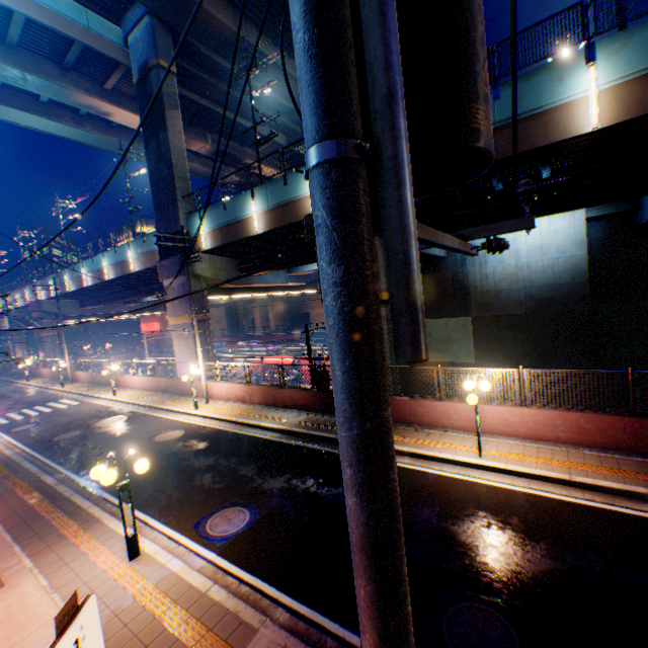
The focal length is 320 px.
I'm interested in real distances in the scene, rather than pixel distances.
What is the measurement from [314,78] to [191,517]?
10.0 metres

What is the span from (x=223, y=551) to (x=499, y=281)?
19668mm

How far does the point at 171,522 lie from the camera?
8.32 m

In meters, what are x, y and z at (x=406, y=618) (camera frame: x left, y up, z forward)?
(-0.30, -1.08, 1.19)

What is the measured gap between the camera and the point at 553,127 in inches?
420

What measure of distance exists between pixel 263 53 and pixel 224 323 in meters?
48.0

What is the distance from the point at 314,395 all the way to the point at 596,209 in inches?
689

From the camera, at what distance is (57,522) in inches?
336

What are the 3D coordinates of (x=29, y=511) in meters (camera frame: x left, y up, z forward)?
(8.37, -5.34, 9.22)

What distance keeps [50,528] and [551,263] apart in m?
23.8

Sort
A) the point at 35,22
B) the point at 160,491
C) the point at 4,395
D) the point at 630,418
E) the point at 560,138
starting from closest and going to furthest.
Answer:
the point at 630,418, the point at 160,491, the point at 560,138, the point at 35,22, the point at 4,395

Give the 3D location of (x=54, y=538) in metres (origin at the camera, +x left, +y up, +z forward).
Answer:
(6.59, -5.23, 7.91)

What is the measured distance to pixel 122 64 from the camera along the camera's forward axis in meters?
24.5

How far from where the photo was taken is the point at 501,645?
465cm

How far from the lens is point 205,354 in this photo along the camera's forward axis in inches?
897

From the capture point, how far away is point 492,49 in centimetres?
1134

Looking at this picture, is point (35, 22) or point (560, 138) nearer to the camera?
point (560, 138)

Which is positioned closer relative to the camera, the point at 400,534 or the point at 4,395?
the point at 400,534

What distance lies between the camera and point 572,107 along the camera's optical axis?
10.3 m

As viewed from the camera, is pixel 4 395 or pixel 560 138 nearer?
pixel 560 138

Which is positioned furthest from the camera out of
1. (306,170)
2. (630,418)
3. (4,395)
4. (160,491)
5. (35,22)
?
(4,395)

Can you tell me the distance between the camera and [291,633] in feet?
16.3

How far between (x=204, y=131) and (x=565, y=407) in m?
39.1
